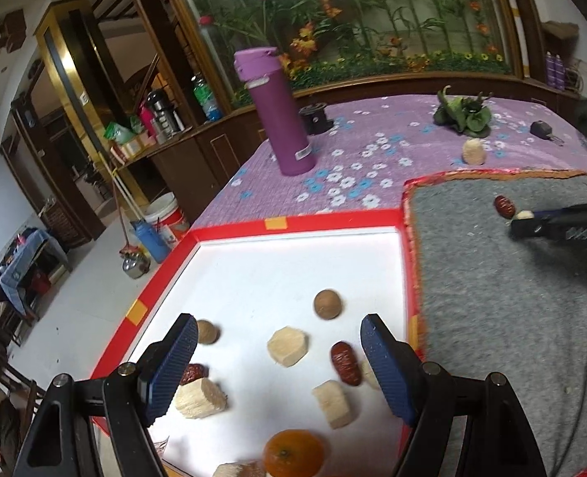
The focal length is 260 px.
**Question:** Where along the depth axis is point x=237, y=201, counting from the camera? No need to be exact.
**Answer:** 40 centimetres

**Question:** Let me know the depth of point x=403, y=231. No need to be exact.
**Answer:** 23 centimetres

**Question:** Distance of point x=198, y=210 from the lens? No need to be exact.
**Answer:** 175 centimetres

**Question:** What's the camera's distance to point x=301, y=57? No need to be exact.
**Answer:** 114 centimetres

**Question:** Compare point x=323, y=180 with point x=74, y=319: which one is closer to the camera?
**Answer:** Point x=323, y=180

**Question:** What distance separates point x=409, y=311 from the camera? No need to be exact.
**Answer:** 17 centimetres

